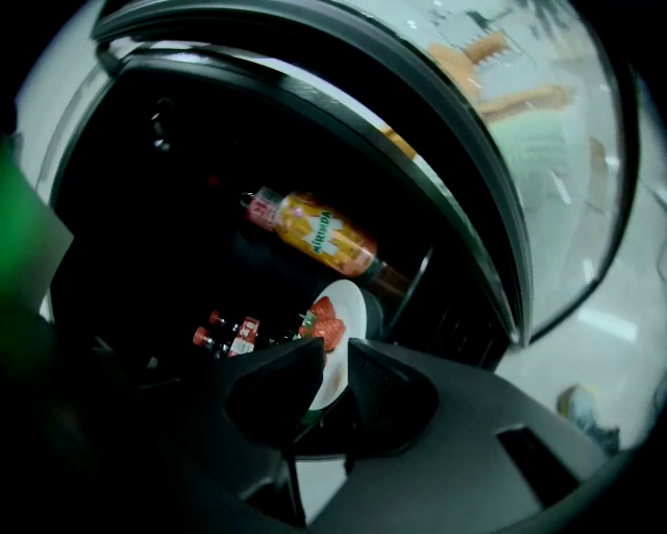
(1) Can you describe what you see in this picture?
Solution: A black gripper is reaching into a dark compartment with its lid raised, where there are a Mirinda bottle, two smaller dark bottles with red caps, and a white plate with strawberry-like red items on it.
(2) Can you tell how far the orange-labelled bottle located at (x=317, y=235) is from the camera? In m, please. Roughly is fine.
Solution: 0.15 meters
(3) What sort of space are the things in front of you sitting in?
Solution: A dark, open-lidded compartment
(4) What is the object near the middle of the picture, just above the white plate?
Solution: It is a Mirinda drink bottle with a yellow-orange label.
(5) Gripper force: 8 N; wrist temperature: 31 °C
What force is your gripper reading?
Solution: 8 N
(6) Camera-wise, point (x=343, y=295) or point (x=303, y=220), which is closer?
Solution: point (x=303, y=220)
